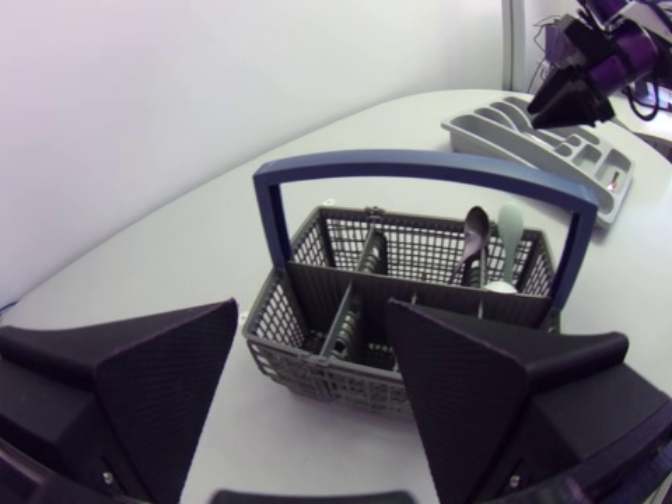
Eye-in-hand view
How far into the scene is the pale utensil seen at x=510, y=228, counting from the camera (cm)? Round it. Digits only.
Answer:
24
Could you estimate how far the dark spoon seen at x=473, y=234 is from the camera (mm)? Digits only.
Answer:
247
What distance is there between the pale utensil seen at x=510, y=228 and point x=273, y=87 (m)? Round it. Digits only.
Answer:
0.58
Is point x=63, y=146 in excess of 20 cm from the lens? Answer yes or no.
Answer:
yes
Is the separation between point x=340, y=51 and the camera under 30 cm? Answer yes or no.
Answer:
no
